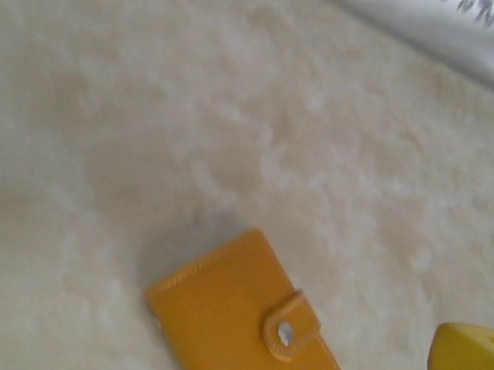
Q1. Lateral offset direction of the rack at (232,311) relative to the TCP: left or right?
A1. no rack in view

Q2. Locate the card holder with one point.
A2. (247,345)

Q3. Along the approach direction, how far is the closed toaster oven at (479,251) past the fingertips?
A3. no closed toaster oven visible

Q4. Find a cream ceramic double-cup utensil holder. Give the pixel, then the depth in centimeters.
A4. no cream ceramic double-cup utensil holder in view

